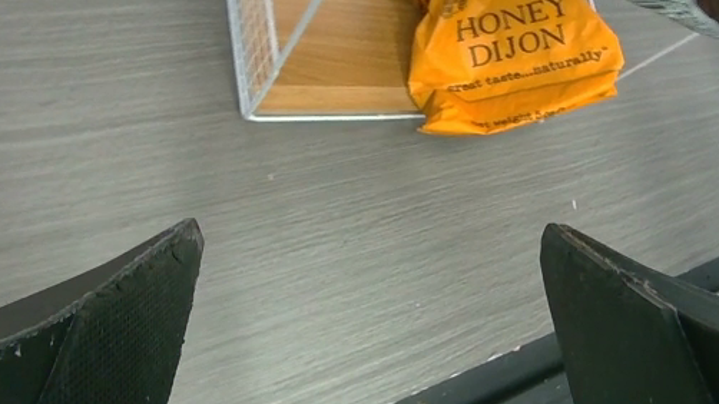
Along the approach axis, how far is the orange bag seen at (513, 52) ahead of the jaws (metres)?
Roughly 0.269 m.
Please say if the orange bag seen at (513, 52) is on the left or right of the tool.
For the orange bag seen at (513, 52), it's right.
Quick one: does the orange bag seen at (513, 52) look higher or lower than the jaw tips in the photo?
The orange bag seen at (513, 52) is higher in the photo.
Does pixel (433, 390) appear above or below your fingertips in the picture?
In the picture, pixel (433, 390) is below the fingertips.
